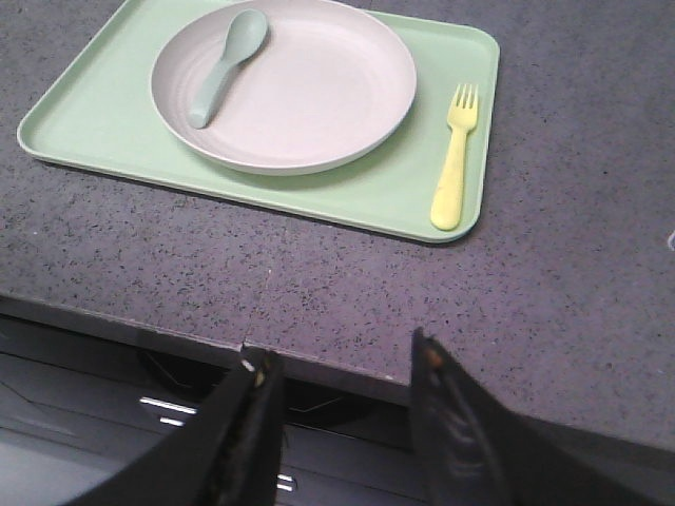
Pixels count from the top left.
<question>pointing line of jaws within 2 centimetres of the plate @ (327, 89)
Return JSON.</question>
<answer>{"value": false}</answer>
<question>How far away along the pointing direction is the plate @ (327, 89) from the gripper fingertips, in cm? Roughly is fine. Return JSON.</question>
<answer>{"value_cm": 40}</answer>
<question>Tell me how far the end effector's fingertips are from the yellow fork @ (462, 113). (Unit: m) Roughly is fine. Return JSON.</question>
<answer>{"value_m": 0.38}</answer>
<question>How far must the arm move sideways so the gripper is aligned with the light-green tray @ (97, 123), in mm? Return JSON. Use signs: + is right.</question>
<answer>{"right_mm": -208}</answer>
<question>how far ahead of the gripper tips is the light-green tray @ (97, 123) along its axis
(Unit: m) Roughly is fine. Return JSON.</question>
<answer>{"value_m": 0.36}</answer>
